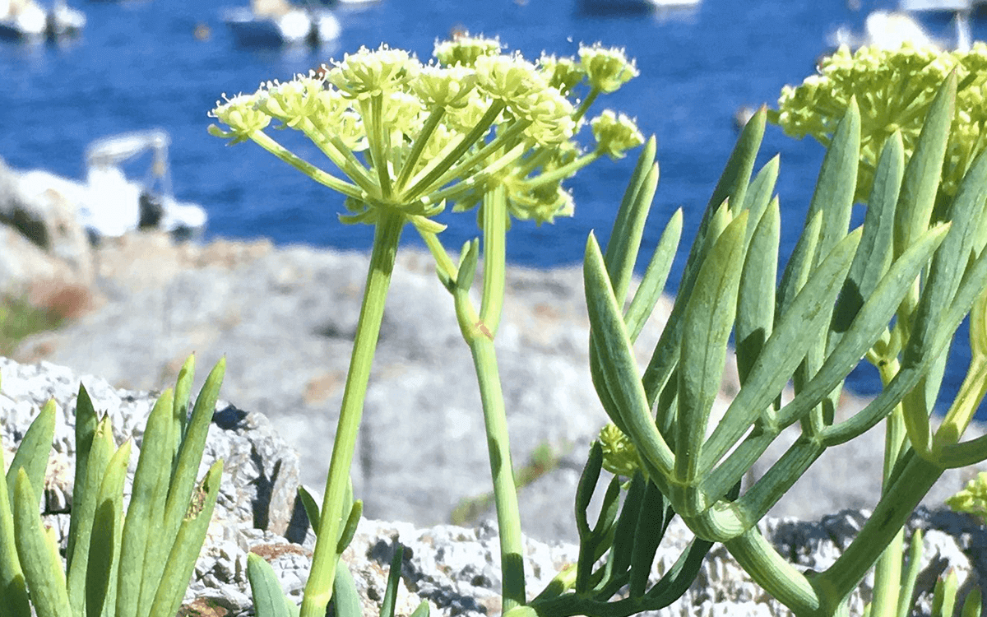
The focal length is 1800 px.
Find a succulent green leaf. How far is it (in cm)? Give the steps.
Location: (697, 252)
Edges: (623, 428), (762, 108)
Span in pixels = sqrt((762 - 623)^2 + (428 - 108)^2) = 349 px
Real span: about 5.3 cm
Depth = focal length * real span / span in pixels = 1800 * 5.3 / 349 = 27.3 cm
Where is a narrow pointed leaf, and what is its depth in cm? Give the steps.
Location: (706, 342)
Edges: (679, 480), (742, 212)
Span in pixels = sqrt((742 - 679)^2 + (480 - 212)^2) = 275 px
Real span: about 3.7 cm
Depth = focal length * real span / span in pixels = 1800 * 3.7 / 275 = 24.2 cm
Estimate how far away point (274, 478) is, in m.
0.361
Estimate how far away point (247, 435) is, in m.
0.365
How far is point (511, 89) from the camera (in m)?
0.257
